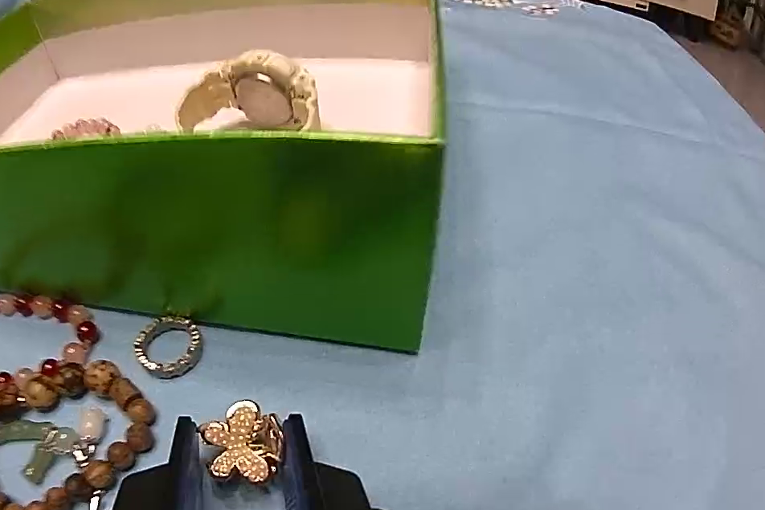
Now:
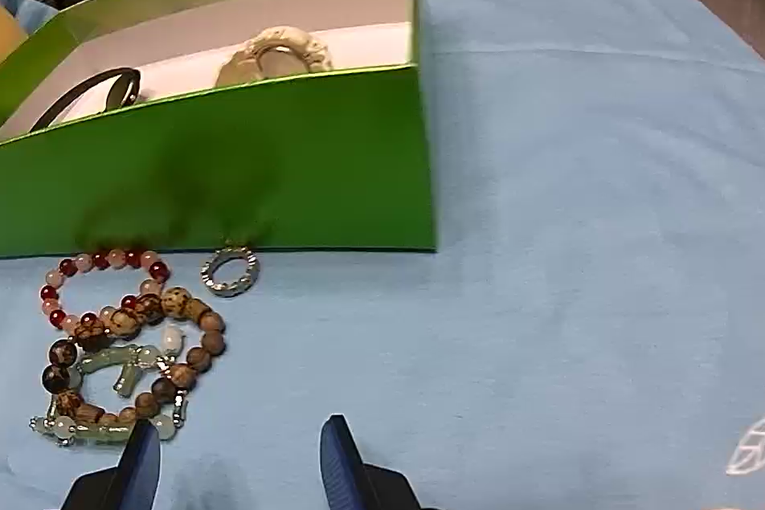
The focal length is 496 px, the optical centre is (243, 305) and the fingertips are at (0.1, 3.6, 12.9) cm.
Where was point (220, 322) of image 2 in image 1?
[150, 412]
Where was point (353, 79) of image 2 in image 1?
[362, 148]
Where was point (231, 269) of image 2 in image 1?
[170, 343]
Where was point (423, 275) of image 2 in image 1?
[398, 383]
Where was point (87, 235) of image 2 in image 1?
[14, 272]
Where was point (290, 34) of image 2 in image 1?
[274, 61]
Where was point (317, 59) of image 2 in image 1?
[302, 95]
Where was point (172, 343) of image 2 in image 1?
[92, 428]
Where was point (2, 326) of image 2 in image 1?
out of view
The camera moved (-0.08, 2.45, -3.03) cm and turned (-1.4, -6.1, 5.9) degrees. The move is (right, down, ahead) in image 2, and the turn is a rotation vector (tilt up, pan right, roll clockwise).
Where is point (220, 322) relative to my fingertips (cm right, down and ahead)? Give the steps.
Same point in image 1: (150, 412)
Lens distortion: small
With the camera's turn undone = (150, 412) rotated by (1.4, 6.1, -5.9) degrees = (215, 404)
Shift in y = 404 - 322 = 82 px
Pixels from centre = 404 - 305 = 99 px
Depth = (focal length · move down - pixels from centre · move ahead) / shift = (496 · 2.45 - 99 · (-3.03)) / 82 = (1215.2 - (-299.97)) / 82 = 1515.17 / 82 = 18.5 cm
Right of the camera = (x - centre x) · depth / focal length = (220 - 243) · 18.5 / 496 = -0.9 cm
Down from the camera = (y - centre y) · depth / focal length = (322 - 305) · 18.5 / 496 = 0.6 cm
Offset = (right, down, depth) - fingertips = (-0.9, 0.6, 18.5) - (0.1, 3.6, 12.9) = (-1.0, -3.0, 5.6) cm
Would the fingertips close on that exact spot? no
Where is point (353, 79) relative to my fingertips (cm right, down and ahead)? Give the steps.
Same point in image 1: (362, 148)
Lens distortion: too large to triangulate
Estimated depth ≈ 12.0 cm
Right of the camera ≈ 2.9 cm
Down from the camera ≈ -6.0 cm
Offset = (right, down, depth) - fingertips = (2.9, -6.0, 12.0) - (0.1, 3.6, 12.9) = (2.8, -9.6, -0.9) cm
Would the fingertips close on that exact spot? no
